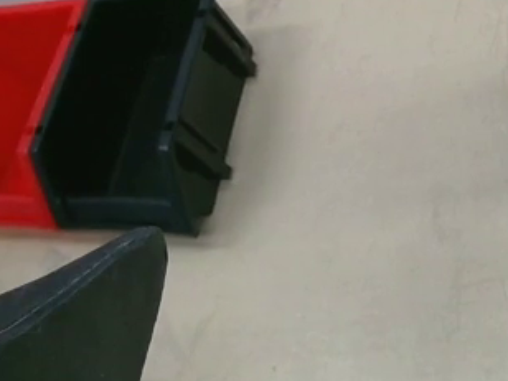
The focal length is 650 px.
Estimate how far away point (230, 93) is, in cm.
49.1
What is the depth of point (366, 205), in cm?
42.9
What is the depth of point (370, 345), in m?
0.387
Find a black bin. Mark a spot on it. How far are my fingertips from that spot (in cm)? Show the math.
Where the fingertips would meet: pixel (345, 241), depth ≈ 14.9 cm
Black bin: pixel (131, 141), depth ≈ 52.7 cm
Forward = object depth - fingertip depth = 52.7 - 14.9 = 37.8 cm
Right of the fingertips ≈ -17.8 cm
Down from the fingertips ≈ -3.6 cm
Distance = √(forward² + right² + down²) = √(37.8² + (-17.8)² + (-3.6)²) = 41.9 cm
